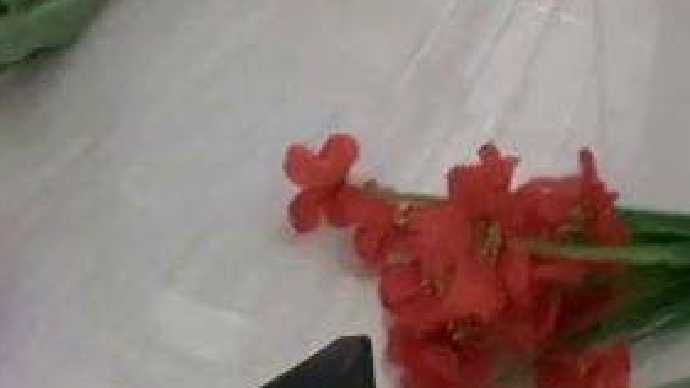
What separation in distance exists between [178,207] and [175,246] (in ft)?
0.054

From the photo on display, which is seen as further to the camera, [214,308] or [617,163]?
[617,163]

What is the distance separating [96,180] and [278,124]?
0.214ft

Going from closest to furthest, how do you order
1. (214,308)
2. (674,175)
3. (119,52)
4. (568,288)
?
(568,288), (214,308), (674,175), (119,52)

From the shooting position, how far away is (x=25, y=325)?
24.4 centimetres

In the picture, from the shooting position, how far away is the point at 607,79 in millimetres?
328

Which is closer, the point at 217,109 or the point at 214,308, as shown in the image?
the point at 214,308

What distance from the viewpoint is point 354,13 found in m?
0.353

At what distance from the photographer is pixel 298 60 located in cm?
33.0

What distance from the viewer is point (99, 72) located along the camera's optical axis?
12.66 inches

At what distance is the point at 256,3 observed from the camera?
356 millimetres

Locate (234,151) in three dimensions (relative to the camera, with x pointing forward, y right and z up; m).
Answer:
(0.294, -0.038, 0.015)

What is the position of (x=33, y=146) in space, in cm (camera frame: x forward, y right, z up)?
(29.4, -10.4, 1.6)

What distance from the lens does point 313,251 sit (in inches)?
10.36

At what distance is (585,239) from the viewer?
0.713ft

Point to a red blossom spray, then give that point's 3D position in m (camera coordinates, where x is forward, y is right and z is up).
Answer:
[480,268], at (0.176, 0.030, -0.017)

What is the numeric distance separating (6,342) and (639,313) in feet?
0.598

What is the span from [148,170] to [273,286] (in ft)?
0.216
